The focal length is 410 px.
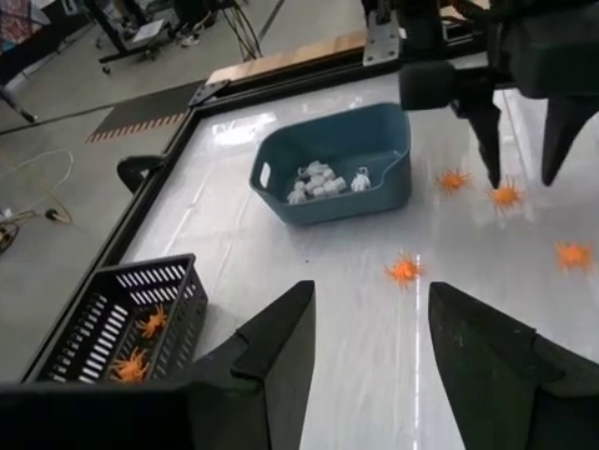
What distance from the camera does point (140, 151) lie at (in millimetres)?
2701

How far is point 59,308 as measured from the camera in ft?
6.22

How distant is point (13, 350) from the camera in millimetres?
1817

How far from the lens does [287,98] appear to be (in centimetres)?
60.6

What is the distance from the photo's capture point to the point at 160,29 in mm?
4049

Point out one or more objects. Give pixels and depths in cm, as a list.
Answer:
- blue-grey bin (333,163): 44.6 cm

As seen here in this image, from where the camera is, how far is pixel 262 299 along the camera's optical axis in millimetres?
365

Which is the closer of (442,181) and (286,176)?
(442,181)

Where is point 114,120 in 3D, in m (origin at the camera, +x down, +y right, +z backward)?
(-0.799, -1.411, -3.229)

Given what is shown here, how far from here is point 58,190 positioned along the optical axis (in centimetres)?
275.0

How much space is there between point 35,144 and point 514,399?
13.525 ft

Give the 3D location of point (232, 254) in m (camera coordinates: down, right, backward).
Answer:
(0.030, -0.067, -0.420)

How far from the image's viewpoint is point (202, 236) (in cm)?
45.9

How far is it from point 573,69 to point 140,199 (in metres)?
0.48

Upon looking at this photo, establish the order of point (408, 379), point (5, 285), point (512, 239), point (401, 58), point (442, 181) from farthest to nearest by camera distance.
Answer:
point (5, 285) → point (401, 58) → point (442, 181) → point (512, 239) → point (408, 379)

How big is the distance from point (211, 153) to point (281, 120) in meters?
0.11

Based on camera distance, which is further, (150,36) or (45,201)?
(150,36)

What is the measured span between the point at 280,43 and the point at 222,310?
304.4 cm
